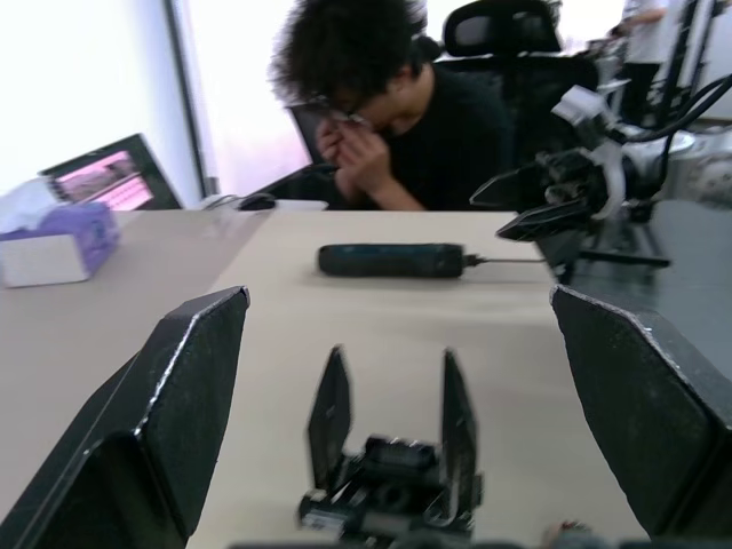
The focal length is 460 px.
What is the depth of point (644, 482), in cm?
7.0
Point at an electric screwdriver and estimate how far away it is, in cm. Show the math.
Pixel: (339, 260)
Opposite edges: (318, 261), (536, 261)
Size in pixels = 536 - 318 = 218 px
Real size ≈ 25.4 cm
Depth = focal length × real size / size in pixels = 460 × 25.4 / 218 = 53.6 cm
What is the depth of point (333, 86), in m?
0.81
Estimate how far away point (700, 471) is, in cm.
6.1
